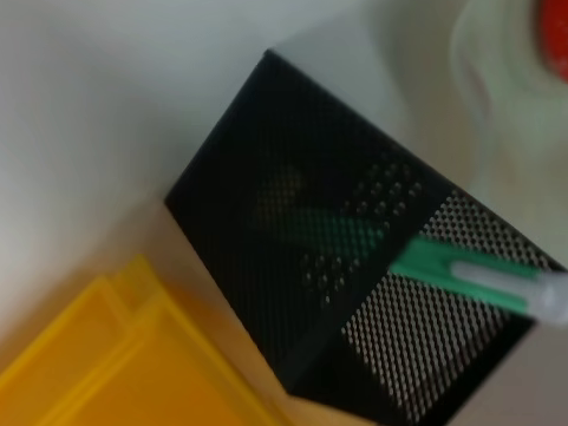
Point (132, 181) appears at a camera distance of 26 cm.
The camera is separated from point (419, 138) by 32 cm.
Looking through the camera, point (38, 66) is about 23 cm away.
